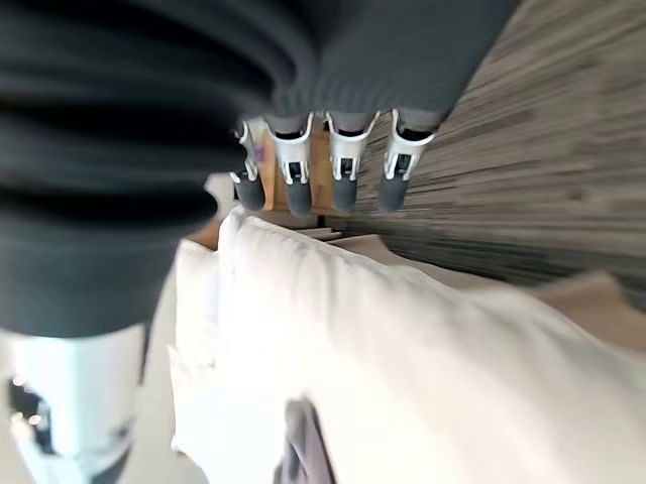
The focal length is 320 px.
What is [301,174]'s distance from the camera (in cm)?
15.8

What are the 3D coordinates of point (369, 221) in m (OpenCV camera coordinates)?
(0.219, -0.127, 1.119)

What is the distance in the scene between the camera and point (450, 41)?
0.206ft

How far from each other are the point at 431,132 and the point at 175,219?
0.098 m

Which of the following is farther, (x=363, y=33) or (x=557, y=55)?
(x=557, y=55)

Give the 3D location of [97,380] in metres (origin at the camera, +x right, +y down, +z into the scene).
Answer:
(-0.046, 0.027, 0.069)

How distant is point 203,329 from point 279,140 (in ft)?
3.459

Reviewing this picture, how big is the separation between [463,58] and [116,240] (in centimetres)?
7.8

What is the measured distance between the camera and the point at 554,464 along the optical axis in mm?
158

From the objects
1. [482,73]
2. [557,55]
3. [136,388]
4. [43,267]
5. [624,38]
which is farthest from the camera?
[482,73]

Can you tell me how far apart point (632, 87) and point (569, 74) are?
11.2 centimetres

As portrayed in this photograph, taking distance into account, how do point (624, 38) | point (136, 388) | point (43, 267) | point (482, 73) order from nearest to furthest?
point (43, 267) → point (136, 388) → point (624, 38) → point (482, 73)

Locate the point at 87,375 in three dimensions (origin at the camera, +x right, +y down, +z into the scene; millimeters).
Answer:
(-47, 25, 68)

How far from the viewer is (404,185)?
149mm

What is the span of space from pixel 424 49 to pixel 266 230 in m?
0.696

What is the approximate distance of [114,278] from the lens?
0.203 ft

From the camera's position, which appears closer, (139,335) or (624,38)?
(139,335)

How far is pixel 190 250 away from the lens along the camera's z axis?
107.1cm

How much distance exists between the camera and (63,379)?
0.217 ft

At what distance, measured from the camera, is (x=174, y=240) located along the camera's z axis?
0.210 feet

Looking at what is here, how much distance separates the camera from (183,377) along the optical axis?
120.5cm

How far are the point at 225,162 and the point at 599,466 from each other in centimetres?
21.2

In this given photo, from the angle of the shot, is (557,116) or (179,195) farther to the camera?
(557,116)
